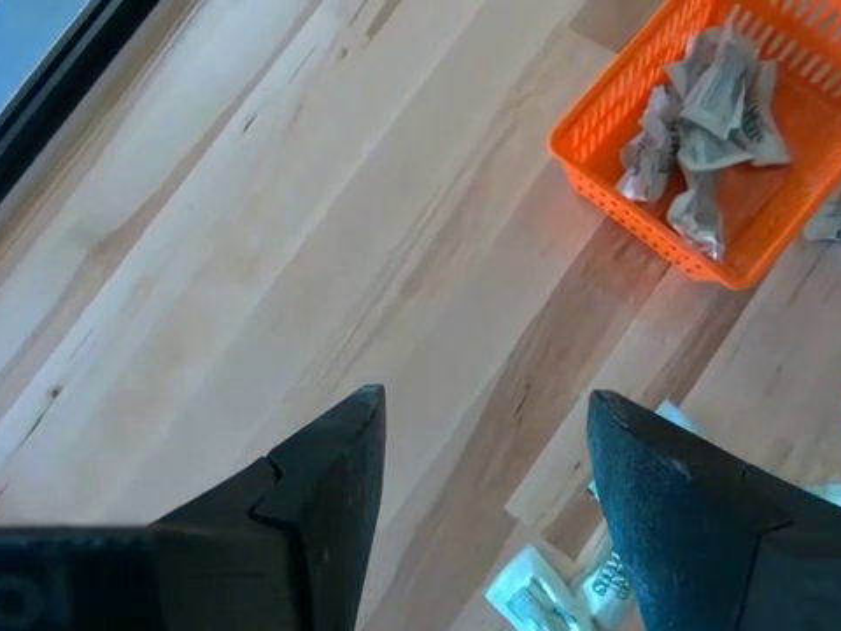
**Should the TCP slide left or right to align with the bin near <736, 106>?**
right

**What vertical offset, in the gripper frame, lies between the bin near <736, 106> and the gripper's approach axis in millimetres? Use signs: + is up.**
60

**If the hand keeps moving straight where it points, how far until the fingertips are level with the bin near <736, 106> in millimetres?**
221

